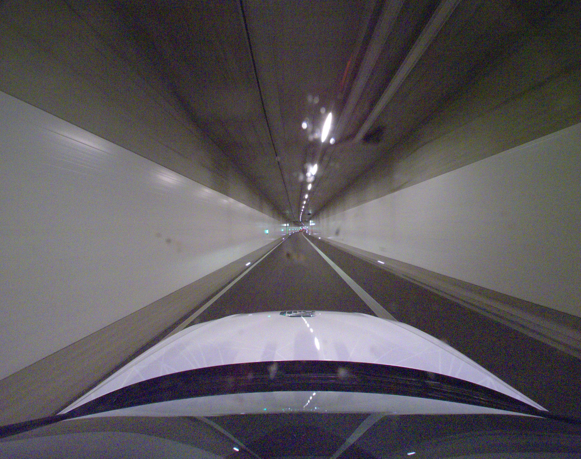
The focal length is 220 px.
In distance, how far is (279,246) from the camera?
1859cm

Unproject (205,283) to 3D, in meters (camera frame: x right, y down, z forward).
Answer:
(-2.49, 1.53, 6.06)

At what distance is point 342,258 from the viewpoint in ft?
35.4

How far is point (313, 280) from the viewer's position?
641 cm

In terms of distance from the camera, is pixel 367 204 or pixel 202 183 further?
pixel 367 204

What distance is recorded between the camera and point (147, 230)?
4514 mm

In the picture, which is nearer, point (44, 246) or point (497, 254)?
point (44, 246)

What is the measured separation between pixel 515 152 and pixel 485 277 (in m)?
2.77

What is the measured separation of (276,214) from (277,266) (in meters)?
25.2

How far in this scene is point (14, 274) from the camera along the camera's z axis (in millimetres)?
2381

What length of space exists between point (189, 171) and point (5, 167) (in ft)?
13.8

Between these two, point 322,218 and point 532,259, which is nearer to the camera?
point 532,259

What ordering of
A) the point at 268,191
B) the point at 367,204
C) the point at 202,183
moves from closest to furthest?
1. the point at 202,183
2. the point at 367,204
3. the point at 268,191

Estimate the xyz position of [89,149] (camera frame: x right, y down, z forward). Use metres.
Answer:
(-3.13, -1.18, 3.32)

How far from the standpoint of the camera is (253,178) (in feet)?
48.4

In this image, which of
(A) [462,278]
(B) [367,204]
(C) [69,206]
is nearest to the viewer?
(C) [69,206]

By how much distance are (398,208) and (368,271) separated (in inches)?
140

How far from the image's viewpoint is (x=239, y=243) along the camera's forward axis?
11.6 meters

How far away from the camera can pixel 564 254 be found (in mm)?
3620

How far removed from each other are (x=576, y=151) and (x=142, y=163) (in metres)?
7.60

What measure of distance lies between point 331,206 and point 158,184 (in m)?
23.9

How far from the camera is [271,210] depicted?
2723cm

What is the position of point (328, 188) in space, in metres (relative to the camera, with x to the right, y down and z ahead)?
(3.03, -3.50, 19.64)
